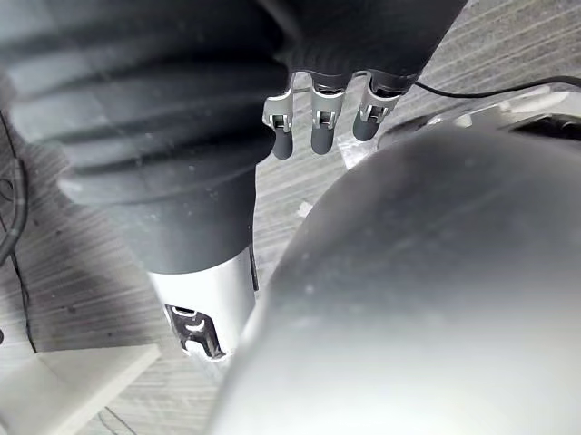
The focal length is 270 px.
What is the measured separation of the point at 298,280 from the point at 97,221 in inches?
46.38

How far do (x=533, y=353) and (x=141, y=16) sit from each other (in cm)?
9.7

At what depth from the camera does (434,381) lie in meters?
0.061

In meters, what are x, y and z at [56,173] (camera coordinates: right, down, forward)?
(-0.854, -0.205, 1.042)

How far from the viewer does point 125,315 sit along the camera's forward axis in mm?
1187

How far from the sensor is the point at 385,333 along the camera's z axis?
72 mm

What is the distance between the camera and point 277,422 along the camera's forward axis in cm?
6.9

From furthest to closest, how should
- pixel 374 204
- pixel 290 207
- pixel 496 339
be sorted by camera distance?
1. pixel 290 207
2. pixel 374 204
3. pixel 496 339

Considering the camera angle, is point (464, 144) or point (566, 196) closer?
point (566, 196)

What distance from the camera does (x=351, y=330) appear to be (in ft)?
0.250

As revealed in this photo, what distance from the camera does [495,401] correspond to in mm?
55

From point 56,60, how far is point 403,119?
1.997 ft

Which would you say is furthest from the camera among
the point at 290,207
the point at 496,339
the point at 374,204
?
the point at 290,207

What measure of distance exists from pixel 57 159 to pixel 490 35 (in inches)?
51.26

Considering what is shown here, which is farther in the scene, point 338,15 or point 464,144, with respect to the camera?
point 464,144

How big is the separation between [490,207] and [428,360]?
5.5cm

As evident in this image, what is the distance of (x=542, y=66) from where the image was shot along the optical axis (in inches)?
17.78

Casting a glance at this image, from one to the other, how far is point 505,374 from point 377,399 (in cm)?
2.7

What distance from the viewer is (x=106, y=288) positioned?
3.848 feet

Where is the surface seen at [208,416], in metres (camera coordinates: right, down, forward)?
(-0.323, 0.817, 1.194)

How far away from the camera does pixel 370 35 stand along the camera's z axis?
78 millimetres

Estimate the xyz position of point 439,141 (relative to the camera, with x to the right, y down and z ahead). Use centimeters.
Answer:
(6.9, -3.8, 12.2)
